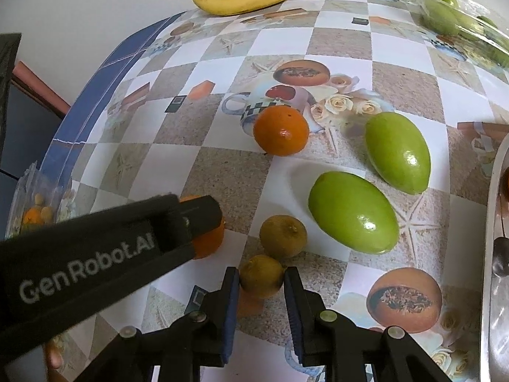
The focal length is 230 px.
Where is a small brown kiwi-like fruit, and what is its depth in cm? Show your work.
Location: (283, 235)
Edge pixels: (260, 239), (306, 232)
Apparent size = √((306 - 260)² + (239 - 232)²) = 47 px
Real size ≈ 2.6 cm
Distance = focal length · real size / apparent size = 230 · 2.6 / 47 = 12.7 cm
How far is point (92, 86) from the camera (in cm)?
36.6
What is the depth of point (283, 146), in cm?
14.0
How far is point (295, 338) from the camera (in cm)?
8.1
